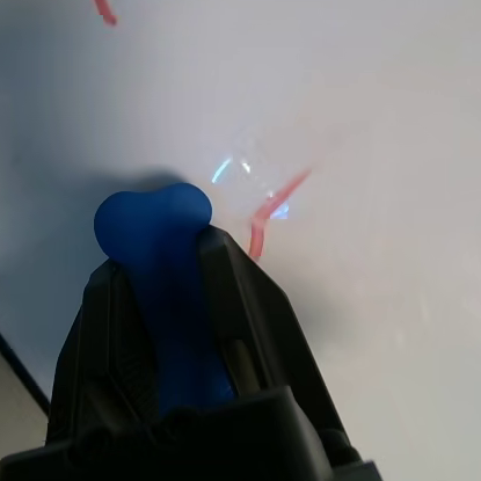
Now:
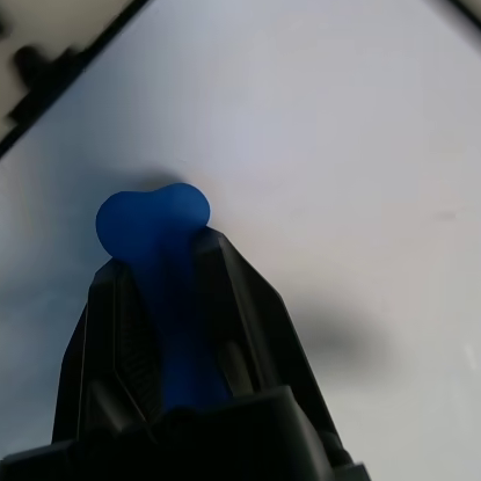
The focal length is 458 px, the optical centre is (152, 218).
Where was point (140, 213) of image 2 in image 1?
moved
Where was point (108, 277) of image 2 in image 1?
on the gripper
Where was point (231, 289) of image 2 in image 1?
on the gripper
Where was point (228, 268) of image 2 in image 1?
on the gripper
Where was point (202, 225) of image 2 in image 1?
on the gripper
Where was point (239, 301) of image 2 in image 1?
on the gripper
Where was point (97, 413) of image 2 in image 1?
on the gripper
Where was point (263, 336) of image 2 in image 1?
on the gripper
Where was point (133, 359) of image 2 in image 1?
on the gripper
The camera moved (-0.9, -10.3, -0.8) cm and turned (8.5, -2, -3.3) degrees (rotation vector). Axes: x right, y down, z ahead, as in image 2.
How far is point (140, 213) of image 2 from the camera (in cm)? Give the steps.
In image 1: it moved, so can't triangulate
Depth by eye ≈ 12.5 cm
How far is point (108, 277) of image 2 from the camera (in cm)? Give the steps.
In image 1: it moves with the camera, so can't triangulate
Depth by eye ≈ 11.8 cm
